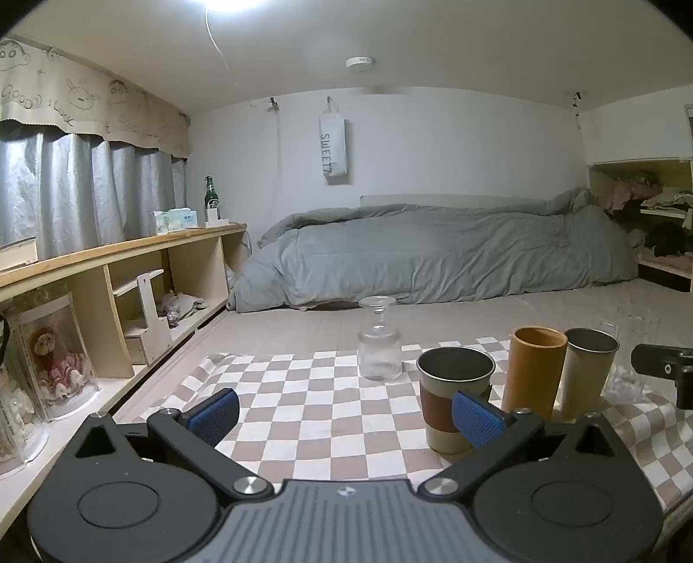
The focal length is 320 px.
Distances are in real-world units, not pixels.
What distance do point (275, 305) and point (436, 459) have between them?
935 millimetres

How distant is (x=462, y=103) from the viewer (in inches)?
52.20

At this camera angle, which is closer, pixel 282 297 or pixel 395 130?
pixel 282 297

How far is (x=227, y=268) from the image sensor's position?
55.84 inches

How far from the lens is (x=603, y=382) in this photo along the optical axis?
0.318m

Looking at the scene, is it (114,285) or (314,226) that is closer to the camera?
(114,285)

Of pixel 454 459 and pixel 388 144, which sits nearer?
pixel 454 459

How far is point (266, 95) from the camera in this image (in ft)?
4.241

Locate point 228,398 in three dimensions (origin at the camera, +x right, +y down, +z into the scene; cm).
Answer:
(-4.9, 3.5, 12.7)

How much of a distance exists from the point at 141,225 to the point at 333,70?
1.061 m

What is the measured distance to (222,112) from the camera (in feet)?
4.378

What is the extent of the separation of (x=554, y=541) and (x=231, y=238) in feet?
5.399

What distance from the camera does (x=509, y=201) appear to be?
4.739 ft

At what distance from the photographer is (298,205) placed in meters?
1.483

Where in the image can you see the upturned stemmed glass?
[380,342]

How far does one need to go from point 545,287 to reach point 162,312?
1445 mm

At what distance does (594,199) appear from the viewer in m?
1.395

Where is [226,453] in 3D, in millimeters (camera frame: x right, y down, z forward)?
(-147, 169, 354)
